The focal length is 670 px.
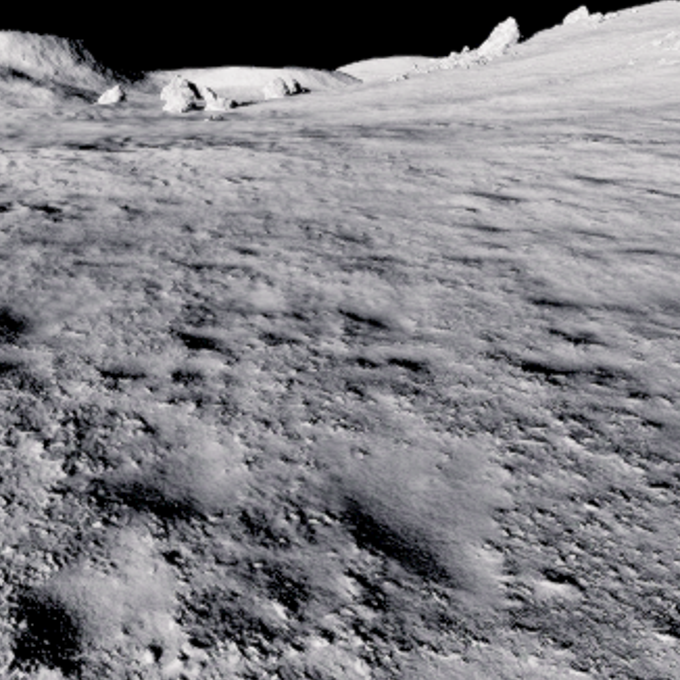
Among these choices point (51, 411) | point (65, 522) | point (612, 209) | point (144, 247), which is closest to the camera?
point (65, 522)

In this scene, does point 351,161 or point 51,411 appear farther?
point 351,161

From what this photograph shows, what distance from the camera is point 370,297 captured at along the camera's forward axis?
875 centimetres

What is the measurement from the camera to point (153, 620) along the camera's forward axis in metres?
3.54

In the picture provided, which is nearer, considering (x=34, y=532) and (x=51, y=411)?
(x=34, y=532)

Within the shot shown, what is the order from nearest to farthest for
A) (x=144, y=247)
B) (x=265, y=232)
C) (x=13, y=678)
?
1. (x=13, y=678)
2. (x=144, y=247)
3. (x=265, y=232)

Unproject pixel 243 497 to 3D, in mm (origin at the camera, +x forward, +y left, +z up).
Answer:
(4562, 654, -1044)

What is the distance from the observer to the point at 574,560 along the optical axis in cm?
397

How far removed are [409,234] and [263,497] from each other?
8175 mm

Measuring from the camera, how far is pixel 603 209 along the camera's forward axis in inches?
525

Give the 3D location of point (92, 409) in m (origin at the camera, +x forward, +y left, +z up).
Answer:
(5.79, 2.13, -0.58)

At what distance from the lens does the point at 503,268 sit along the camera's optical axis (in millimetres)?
9927

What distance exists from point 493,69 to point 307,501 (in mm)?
53017

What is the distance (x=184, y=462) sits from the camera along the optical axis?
499 centimetres

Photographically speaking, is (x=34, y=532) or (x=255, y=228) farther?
(x=255, y=228)

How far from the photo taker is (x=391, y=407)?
5811mm

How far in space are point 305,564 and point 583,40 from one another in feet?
190

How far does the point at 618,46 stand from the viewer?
1850 inches

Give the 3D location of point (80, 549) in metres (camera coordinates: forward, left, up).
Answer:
(4.06, 1.55, -1.24)

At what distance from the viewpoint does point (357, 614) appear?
3.58 meters

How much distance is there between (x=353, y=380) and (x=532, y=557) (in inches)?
107

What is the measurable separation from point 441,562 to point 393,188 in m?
13.3

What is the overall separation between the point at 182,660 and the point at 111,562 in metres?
0.91
